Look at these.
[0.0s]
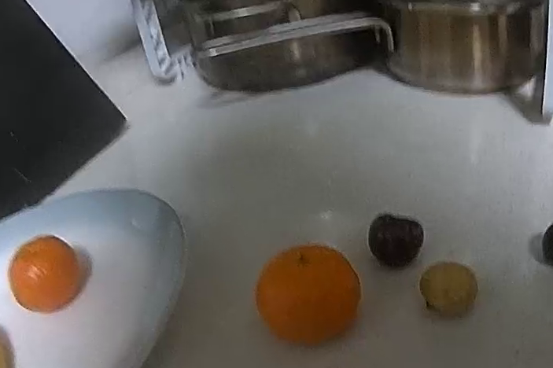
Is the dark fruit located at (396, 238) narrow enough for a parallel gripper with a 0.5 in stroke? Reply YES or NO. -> NO
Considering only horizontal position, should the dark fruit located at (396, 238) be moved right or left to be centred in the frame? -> left
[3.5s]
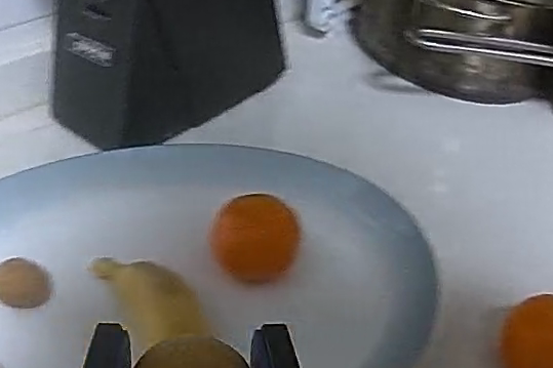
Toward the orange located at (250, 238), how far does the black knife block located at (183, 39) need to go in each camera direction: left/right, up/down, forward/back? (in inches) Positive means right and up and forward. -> (1.3, -4.6, -3.2)
